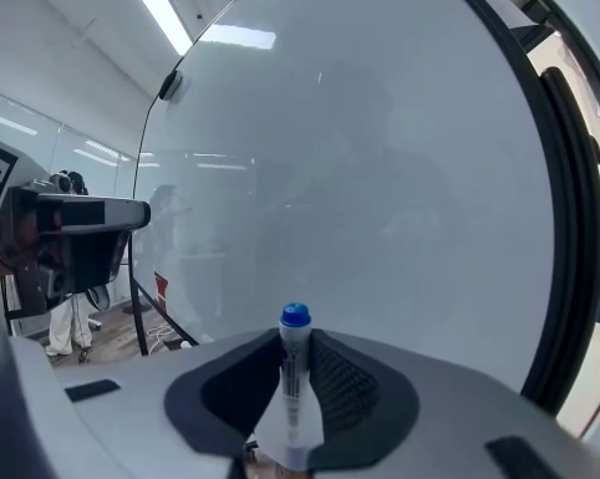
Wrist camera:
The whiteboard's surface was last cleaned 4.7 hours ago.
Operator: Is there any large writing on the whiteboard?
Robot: No, it looks blank.
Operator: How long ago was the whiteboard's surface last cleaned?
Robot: 4.7 hours ago
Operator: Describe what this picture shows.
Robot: A gripper holds a blue-capped marker upright in front of a large blank whiteboard, with another device and a person in light trousers visible at the left.
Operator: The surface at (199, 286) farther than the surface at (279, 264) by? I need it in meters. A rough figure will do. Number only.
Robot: 0.10
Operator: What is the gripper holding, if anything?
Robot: A marker with a blue cap
